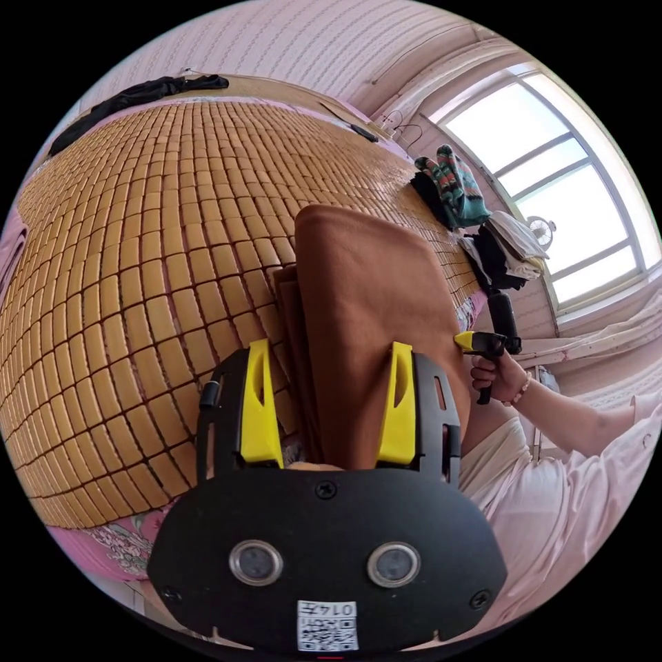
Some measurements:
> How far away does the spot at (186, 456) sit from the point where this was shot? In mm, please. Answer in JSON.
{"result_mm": 122}
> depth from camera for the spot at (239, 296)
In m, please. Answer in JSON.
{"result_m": 0.193}
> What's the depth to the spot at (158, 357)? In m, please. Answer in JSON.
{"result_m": 0.134}
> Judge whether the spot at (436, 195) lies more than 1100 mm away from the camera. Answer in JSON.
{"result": false}
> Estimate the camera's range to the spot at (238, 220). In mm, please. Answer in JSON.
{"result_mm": 214}
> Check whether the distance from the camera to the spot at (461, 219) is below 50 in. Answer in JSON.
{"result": true}
